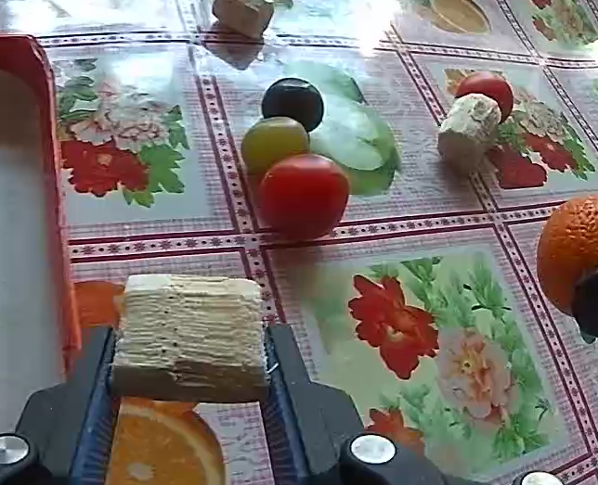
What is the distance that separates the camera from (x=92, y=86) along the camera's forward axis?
238 mm

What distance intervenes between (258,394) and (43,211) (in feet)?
0.424

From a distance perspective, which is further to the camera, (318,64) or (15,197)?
(318,64)

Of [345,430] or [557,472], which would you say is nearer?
[345,430]

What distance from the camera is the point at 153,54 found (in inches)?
10.25

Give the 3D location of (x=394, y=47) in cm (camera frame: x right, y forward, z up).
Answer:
(5.9, 31.9, 11.2)

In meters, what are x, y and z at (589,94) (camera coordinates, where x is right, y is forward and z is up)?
(0.214, 0.365, 0.099)

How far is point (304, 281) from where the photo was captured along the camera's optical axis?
0.214m

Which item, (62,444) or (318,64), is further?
(318,64)

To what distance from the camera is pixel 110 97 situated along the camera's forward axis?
237 millimetres

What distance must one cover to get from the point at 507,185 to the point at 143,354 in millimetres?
231

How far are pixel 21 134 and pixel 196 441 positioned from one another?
0.453ft

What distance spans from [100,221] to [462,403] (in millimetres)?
152

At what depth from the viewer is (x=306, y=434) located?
0.289 ft

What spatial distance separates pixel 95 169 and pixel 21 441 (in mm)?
157

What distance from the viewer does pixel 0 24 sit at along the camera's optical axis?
0.246 m

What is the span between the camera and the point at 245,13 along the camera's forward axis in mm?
271

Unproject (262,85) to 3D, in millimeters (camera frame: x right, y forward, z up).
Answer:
(-17, 269, 75)

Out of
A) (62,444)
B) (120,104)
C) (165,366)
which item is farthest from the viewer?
(120,104)

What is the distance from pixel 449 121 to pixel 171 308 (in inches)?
7.68

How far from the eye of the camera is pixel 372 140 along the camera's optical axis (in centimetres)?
27.0

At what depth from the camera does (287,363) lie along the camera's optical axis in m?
0.107

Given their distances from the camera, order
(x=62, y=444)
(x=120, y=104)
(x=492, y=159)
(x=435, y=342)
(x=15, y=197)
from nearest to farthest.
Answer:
(x=62, y=444) < (x=15, y=197) < (x=435, y=342) < (x=120, y=104) < (x=492, y=159)
